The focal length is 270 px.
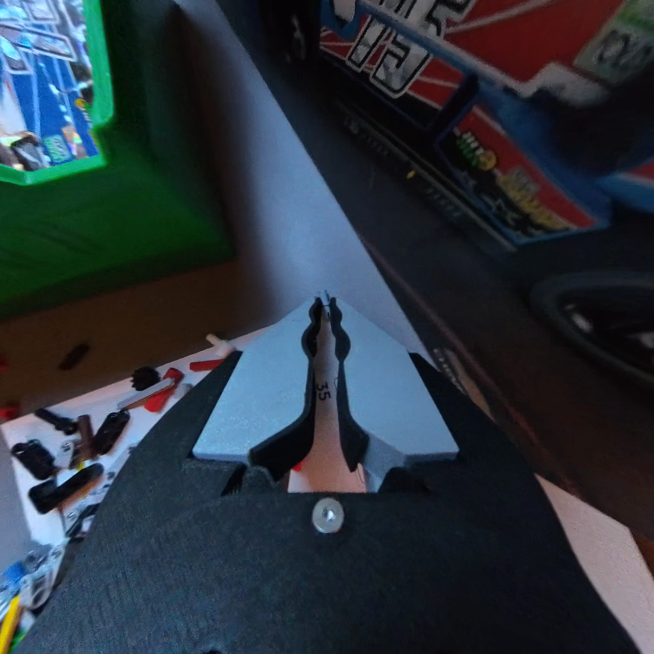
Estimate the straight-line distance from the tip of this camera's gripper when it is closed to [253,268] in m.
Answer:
0.048

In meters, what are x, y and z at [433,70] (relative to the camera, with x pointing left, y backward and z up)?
(-0.024, -0.061, 0.057)

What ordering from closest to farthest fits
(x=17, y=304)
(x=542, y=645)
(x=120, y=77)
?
(x=542, y=645)
(x=120, y=77)
(x=17, y=304)

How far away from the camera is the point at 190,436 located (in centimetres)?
6.7

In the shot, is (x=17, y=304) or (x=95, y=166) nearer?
(x=95, y=166)

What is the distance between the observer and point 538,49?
0.139 ft

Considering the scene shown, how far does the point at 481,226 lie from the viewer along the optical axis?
0.230ft

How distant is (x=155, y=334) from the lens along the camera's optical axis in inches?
6.27

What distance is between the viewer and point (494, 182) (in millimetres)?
61

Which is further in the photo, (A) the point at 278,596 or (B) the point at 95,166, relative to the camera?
(B) the point at 95,166

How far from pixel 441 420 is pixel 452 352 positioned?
0.190ft

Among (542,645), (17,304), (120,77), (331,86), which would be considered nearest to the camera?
(542,645)

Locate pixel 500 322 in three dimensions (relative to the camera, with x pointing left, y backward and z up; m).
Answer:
(-0.051, -0.081, 0.001)

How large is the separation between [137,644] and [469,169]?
10.3 cm

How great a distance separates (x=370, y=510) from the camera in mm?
50

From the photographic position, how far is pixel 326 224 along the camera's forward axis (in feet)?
0.531

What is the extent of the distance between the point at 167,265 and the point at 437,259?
13.4 cm

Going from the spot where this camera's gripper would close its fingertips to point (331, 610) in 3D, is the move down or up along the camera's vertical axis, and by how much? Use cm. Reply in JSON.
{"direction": "down", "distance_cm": 5.5}

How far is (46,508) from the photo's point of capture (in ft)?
0.472

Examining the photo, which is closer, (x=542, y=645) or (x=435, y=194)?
(x=542, y=645)

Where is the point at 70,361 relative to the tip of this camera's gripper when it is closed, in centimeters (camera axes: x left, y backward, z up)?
(14.7, -0.5, -3.4)

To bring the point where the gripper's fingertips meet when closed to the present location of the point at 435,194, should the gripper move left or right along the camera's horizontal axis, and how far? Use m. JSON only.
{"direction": "right", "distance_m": 0.032}

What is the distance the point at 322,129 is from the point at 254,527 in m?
0.154

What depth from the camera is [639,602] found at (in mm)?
131

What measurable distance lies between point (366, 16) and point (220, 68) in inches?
6.21

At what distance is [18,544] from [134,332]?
0.128m

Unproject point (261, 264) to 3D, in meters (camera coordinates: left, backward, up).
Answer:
(0.038, -0.161, 0.037)
